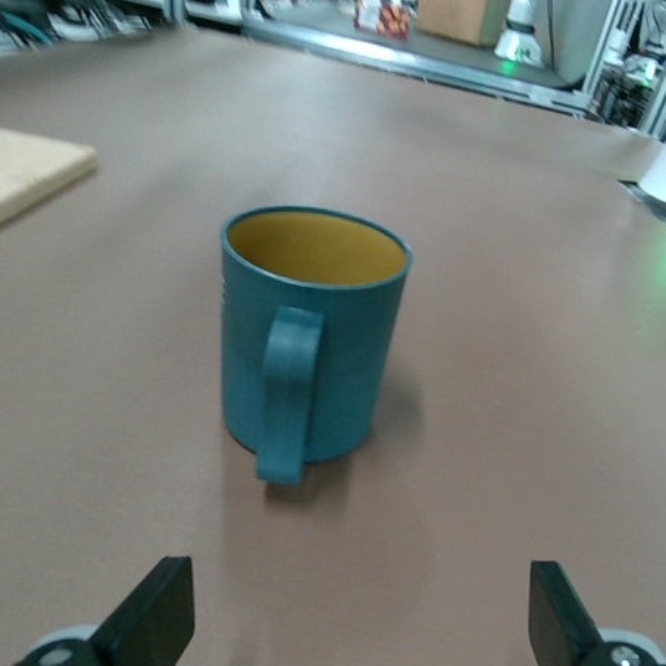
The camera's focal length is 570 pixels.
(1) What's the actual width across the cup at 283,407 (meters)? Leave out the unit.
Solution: 0.072
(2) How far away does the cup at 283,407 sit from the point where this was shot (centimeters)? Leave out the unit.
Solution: 21.4
